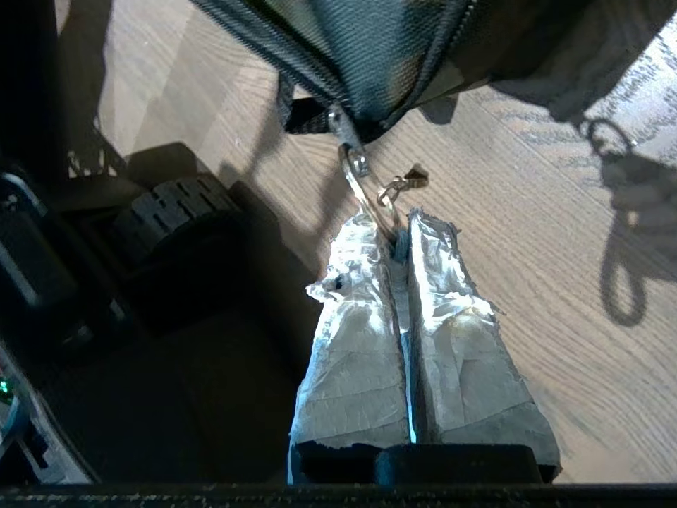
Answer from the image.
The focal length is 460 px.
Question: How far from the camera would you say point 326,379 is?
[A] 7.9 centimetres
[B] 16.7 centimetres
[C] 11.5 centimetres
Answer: A

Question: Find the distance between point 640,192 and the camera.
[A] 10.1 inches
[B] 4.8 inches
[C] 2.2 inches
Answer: A

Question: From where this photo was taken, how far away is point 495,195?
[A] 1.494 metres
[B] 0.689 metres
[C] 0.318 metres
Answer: C

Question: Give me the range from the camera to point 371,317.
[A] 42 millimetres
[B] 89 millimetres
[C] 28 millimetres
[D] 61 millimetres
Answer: B

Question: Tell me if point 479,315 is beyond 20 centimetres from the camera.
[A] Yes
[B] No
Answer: B

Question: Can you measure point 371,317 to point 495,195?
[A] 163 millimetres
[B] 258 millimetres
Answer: B

